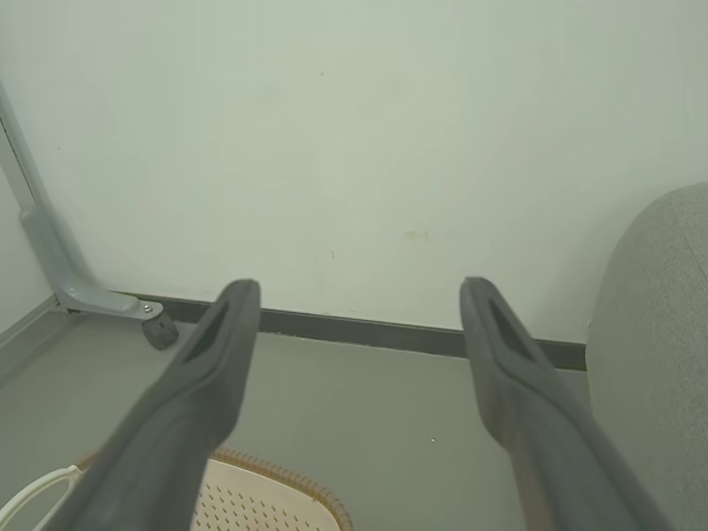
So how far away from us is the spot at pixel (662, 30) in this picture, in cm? 45.5 cm
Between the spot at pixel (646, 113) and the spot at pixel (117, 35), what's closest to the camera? the spot at pixel (646, 113)
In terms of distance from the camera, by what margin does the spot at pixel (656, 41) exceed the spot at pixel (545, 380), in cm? 38.3 cm
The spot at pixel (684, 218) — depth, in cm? 40.9 cm
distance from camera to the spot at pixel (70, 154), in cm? 76.7 cm
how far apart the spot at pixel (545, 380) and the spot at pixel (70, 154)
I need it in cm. 84.4 cm
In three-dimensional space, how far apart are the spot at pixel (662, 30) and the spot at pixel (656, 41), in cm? 1.0 cm
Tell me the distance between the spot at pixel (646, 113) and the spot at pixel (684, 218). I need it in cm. 14.5 cm
